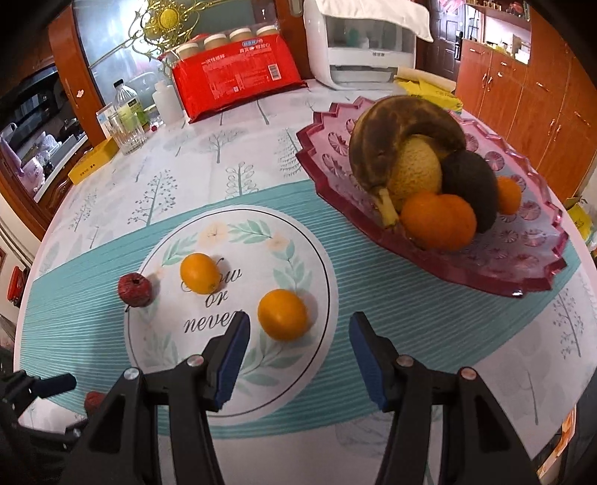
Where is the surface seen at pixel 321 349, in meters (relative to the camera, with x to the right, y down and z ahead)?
(0.015, 0.064, 0.148)

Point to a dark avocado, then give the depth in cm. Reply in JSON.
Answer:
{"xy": [470, 186], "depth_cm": 13.9}

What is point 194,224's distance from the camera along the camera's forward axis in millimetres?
226

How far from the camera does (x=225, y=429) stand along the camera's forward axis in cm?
11.9

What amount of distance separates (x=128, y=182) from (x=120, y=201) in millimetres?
55

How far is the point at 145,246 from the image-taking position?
219mm

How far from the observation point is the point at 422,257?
10.0cm

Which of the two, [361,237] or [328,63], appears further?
[328,63]

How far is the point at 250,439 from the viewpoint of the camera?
0.115 m

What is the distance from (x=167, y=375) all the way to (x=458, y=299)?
200mm

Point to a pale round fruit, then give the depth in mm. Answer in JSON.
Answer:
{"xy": [414, 171], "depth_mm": 145}

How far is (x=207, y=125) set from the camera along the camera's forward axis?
391mm

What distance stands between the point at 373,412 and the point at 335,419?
2.6cm

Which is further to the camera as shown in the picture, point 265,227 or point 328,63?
point 328,63

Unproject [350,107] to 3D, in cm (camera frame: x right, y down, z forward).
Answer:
(5.8, -17.1, 21.7)

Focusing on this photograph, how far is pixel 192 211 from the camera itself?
23.8 centimetres

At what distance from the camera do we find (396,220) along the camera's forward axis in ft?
0.440

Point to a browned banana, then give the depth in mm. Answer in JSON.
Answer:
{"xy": [392, 122], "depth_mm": 124}

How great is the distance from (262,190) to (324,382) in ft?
0.652

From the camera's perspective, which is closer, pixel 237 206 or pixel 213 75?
pixel 237 206
